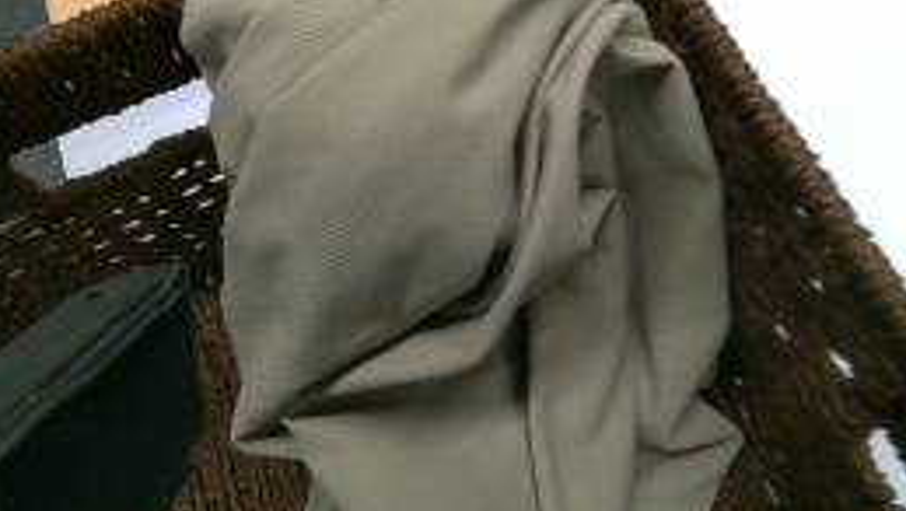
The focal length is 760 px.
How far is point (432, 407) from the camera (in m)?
0.18
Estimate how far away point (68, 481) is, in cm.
6.6
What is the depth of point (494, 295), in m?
0.16
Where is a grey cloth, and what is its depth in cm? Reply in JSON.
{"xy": [477, 288], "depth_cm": 16.0}
